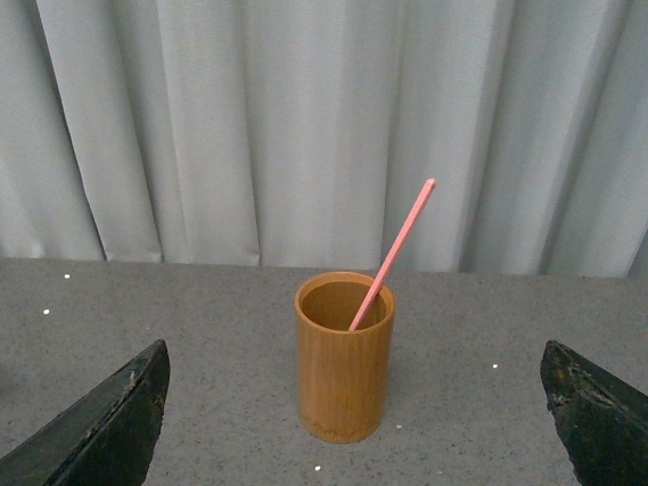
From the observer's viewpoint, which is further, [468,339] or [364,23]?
[468,339]

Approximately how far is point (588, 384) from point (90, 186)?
0.602 meters

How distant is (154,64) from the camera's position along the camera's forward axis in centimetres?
52.6

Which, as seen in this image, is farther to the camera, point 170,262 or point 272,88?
point 170,262

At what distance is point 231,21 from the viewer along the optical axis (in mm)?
488

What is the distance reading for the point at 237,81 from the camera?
1.696 feet

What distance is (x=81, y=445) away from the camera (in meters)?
0.066

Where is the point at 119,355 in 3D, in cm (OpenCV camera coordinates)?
(-22.3, 12.3, 48.1)

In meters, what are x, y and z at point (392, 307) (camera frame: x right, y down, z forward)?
(0.054, 0.052, 0.361)

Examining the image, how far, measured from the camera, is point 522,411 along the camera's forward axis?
430mm

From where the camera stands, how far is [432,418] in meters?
0.421

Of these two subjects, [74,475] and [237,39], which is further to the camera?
[237,39]

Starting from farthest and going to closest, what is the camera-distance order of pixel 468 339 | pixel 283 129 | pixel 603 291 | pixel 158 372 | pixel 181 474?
pixel 603 291, pixel 283 129, pixel 468 339, pixel 181 474, pixel 158 372

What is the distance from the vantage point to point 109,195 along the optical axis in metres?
0.577

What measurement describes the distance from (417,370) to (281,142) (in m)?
0.314

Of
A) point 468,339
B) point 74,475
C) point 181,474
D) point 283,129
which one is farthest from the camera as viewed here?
point 283,129

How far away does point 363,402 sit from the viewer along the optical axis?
0.374 meters

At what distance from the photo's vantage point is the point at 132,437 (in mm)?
80

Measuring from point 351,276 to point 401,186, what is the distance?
0.255m

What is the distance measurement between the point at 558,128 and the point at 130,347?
559mm

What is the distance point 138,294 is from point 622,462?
57.6 centimetres

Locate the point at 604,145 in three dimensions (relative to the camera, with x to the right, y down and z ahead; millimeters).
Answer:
(360, -126, 591)

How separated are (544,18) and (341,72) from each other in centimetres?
23.7
